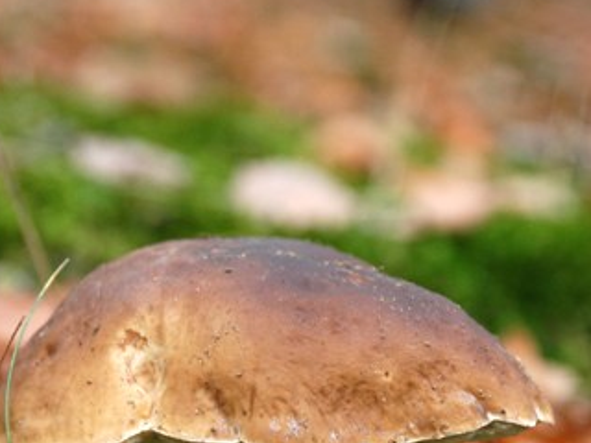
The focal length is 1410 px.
does the camera sit more than 40 centimeters from the mushroom cap seen at column 250, row 366
Answer yes or no.
Answer: no
does the camera sit more than 90 centimeters from the curled dry leaf seen at column 292, row 194
Answer yes or no.
Answer: no
does the camera sit more than 100 centimeters from the spot at column 495, row 275
Answer yes or no.
Answer: no
does the camera sit more than 69 centimeters from the spot at column 154, row 416
Answer yes or no.
Answer: no
